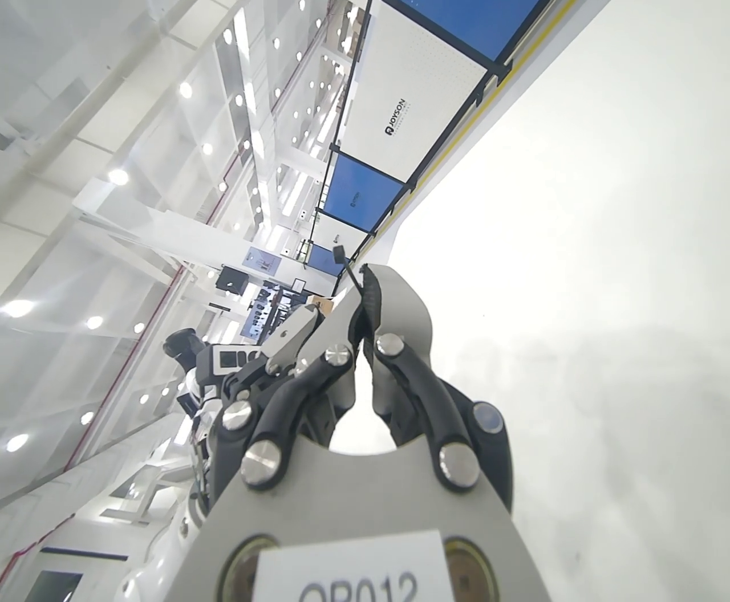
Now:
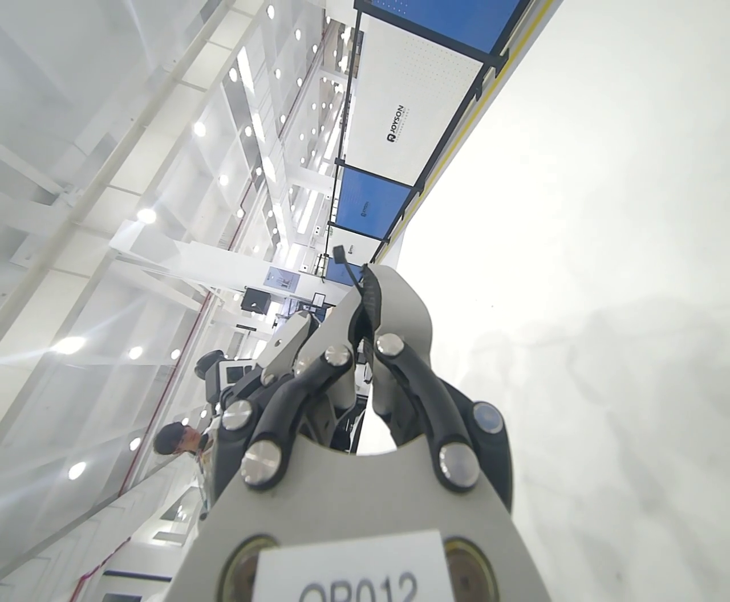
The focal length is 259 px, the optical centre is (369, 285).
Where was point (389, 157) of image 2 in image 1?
[385, 150]
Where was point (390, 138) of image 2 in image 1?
[388, 130]
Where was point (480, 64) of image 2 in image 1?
[484, 70]
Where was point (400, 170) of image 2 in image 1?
[394, 164]
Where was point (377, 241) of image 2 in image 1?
[364, 234]
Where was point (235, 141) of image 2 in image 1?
[223, 109]
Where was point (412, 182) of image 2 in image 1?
[404, 178]
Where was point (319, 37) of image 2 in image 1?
[324, 12]
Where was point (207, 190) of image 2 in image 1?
[188, 157]
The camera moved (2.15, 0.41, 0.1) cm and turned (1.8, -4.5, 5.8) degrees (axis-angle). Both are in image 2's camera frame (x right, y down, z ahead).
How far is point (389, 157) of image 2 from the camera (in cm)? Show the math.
In image 1: (385, 150)
Lens distortion: small
Corrected for the turn = (385, 150) rotated by (-1.8, 4.5, -5.8) degrees = (392, 157)
Disparity in x = 392 - 389 = 3 px, too small to triangulate
Estimated depth ≈ 267.7 cm
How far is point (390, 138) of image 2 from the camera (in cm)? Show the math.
In image 1: (388, 130)
Lens distortion: small
Corrected for the turn = (388, 130) rotated by (-1.8, 4.5, -5.8) degrees = (393, 138)
Disparity in x = 393 - 390 = 3 px, too small to triangulate
Estimated depth ≈ 248.2 cm
